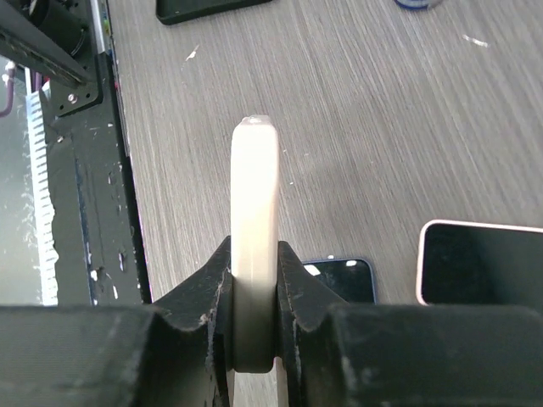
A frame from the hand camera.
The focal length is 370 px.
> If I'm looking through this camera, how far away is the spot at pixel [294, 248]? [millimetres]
350
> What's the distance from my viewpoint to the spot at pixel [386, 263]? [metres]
0.326
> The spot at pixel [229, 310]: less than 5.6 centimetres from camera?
no
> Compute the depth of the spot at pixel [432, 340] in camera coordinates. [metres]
0.032
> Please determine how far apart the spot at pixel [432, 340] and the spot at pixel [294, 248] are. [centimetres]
31.9
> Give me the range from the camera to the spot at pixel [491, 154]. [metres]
0.320
